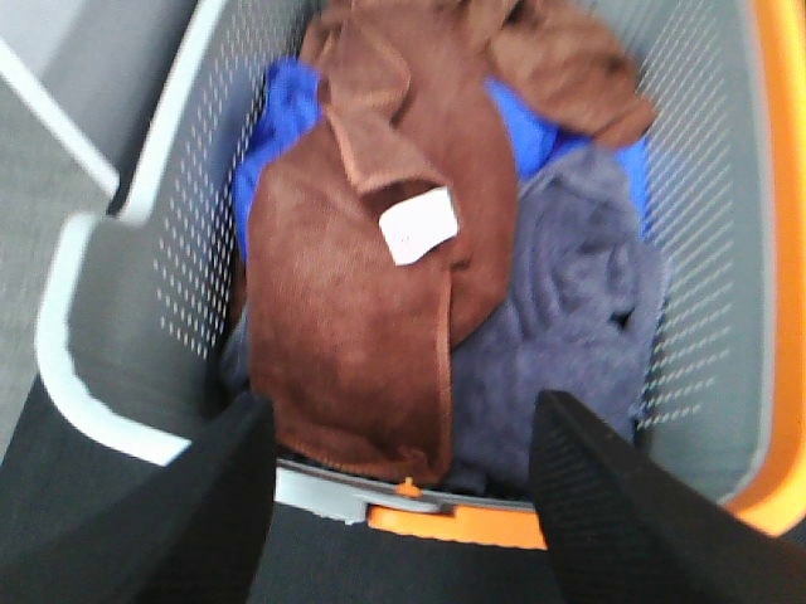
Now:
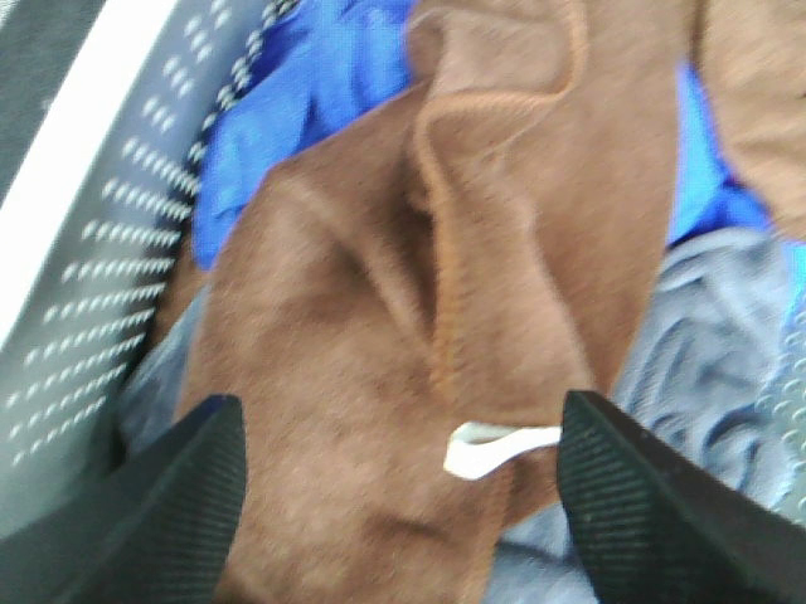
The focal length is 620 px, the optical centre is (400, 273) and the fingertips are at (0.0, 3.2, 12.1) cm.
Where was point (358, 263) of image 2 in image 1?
[323, 195]
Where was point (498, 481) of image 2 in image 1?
[440, 276]
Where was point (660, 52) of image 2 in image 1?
[467, 74]
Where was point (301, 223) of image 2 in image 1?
[285, 185]
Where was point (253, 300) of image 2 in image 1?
[270, 229]
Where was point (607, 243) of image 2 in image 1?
[476, 166]
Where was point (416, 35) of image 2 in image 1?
[319, 92]
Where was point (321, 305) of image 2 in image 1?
[308, 221]
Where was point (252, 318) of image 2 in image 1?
[272, 238]
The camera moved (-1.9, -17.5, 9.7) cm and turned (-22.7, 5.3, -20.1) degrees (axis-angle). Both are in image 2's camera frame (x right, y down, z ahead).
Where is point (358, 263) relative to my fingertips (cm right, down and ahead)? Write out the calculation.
In image 1: (323, 195)
Lens distortion: small
Without the rotation = (323, 195) rotated by (22.7, -5.3, 20.1) degrees = (333, -120)
Parallax in y = -120 - 263 = -383 px
Pixels from centre = -120 - 273 = -393 px
Depth = (focal length * move down - pixels from centre * move ahead) / parallax = (620 * (-17.5) - (-393) * 9.7) / (-383) = (-10850 - (-3812.1)) / (-383) = -7037.9 / (-383) = 18.4 cm
Right of the camera = (x - centre x) * depth / focal length = (358 - 400) * 18.4 / 620 = -1.2 cm
Down from the camera = (y - centre y) * depth / focal length = (263 - 273) * 18.4 / 620 = -0.3 cm
From the fingertips = (right, down, depth) - fingertips = (-1.2, -0.3, 18.4) - (0.0, 3.2, 12.1) = (-1.2, -3.5, 6.3) cm
Is that point where the fingertips would close? no
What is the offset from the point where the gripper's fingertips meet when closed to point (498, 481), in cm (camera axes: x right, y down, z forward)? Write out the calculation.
In image 1: (440, 276)
Lens distortion: small
Without the rotation = (440, 276) rotated by (22.7, -5.3, 20.1) degrees = (426, 27)
Parallax in y = 27 - 481 = -454 px
Pixels from centre = 27 - 273 = -246 px
Depth = (focal length * move down - pixels from centre * move ahead) / parallax = (620 * (-17.5) - (-246) * 9.7) / (-454) = (-10850 - (-2386.2)) / (-454) = -8463.8 / (-454) = 18.6 cm
Right of the camera = (x - centre x) * depth / focal length = (498 - 400) * 18.6 / 620 = 2.9 cm
Down from the camera = (y - centre y) * depth / focal length = (481 - 273) * 18.6 / 620 = 6.2 cm
From the fingertips = (right, down, depth) - fingertips = (2.9, 6.2, 18.6) - (0.0, 3.2, 12.1) = (2.9, 3.0, 6.5) cm
Is that point where the fingertips would close? no
